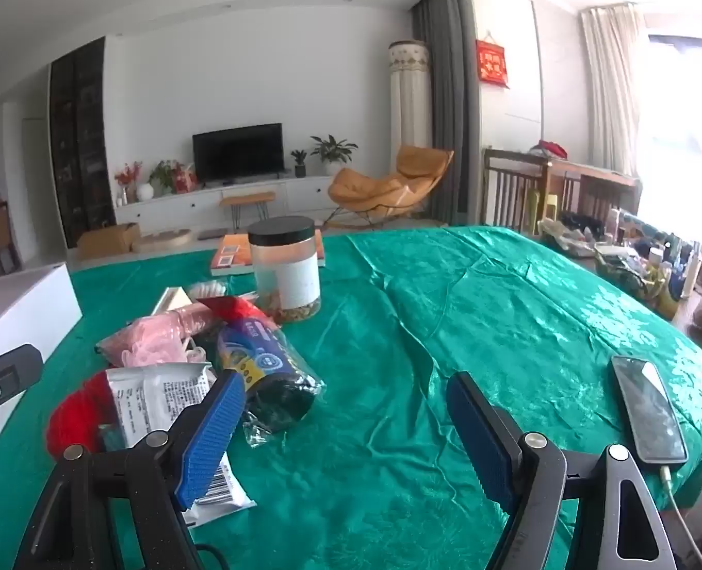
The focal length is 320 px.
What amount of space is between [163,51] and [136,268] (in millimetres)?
3000

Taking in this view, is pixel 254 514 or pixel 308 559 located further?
pixel 254 514

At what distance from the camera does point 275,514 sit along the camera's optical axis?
169 millimetres

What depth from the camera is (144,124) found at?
233.6 centimetres

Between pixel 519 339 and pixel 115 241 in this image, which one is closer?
pixel 519 339

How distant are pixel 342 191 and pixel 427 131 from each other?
3.756 ft

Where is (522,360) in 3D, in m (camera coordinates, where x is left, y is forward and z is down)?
(-0.188, 0.307, 0.082)

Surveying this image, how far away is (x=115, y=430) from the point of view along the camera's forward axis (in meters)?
0.168

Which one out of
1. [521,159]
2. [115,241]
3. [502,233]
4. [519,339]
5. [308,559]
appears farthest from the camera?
[115,241]

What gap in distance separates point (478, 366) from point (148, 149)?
3.322 meters

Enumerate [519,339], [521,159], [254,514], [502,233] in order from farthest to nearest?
1. [521,159]
2. [502,233]
3. [519,339]
4. [254,514]

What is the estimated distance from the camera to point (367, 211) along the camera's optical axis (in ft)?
6.654

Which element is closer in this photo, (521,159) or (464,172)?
(521,159)

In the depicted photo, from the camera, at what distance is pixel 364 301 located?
0.437 meters

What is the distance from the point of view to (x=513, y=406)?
248 millimetres

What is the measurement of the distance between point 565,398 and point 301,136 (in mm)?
2991

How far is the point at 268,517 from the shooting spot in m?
0.166

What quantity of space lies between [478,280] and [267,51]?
3.018 meters

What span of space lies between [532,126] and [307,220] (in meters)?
2.822

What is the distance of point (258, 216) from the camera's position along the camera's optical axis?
2769 mm

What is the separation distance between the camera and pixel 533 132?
226.6cm

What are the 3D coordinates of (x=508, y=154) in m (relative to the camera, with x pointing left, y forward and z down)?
(-1.169, 2.016, -0.965)

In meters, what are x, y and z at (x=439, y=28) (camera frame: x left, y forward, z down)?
(-0.795, 2.053, -2.269)
